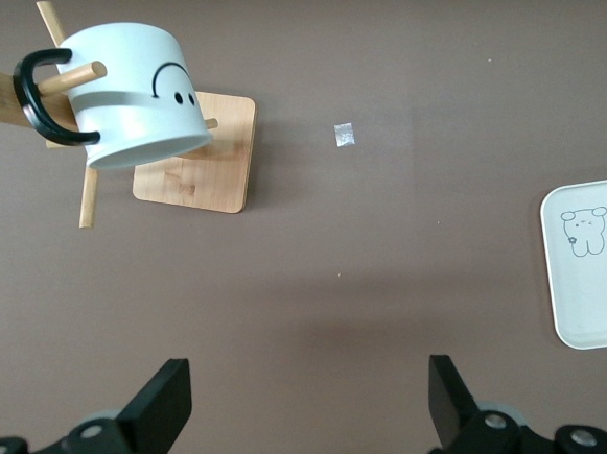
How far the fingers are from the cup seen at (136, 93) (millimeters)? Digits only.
229

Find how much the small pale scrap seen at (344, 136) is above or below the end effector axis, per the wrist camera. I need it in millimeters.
133 up

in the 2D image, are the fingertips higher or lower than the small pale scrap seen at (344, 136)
lower

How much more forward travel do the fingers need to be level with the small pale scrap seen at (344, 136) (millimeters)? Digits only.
399

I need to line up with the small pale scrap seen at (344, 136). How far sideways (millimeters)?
19 right

